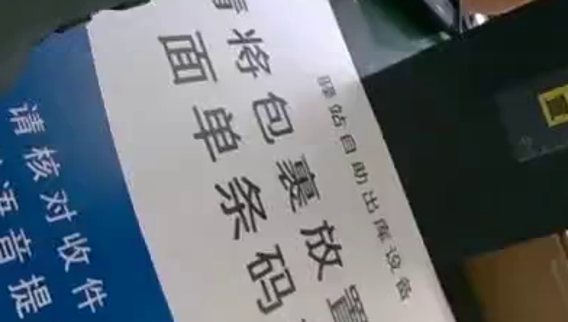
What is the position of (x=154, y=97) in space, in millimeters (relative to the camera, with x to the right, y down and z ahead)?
(-59, -31, 310)

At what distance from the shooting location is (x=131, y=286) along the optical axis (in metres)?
0.270

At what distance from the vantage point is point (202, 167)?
0.317 meters

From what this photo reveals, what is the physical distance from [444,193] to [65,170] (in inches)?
10.12

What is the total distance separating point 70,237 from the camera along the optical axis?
258 mm

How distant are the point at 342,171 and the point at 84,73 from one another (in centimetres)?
17.8

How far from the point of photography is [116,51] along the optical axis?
0.302 metres

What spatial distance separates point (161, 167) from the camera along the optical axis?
29.9 cm

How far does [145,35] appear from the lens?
31.9cm

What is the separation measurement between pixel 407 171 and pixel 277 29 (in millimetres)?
138

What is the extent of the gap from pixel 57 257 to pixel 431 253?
0.273 m

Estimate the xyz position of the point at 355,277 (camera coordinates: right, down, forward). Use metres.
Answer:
(0.044, 0.070, 0.380)

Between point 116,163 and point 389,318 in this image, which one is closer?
point 116,163

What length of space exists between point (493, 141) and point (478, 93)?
0.034m

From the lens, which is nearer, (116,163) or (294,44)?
(116,163)

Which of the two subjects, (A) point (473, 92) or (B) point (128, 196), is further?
(A) point (473, 92)

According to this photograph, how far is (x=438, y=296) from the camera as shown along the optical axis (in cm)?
44.6

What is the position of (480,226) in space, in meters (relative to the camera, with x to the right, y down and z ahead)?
(0.136, 0.046, 0.419)

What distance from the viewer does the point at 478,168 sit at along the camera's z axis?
40.9cm

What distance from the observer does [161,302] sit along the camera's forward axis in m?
0.278

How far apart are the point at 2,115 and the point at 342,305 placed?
0.201 meters
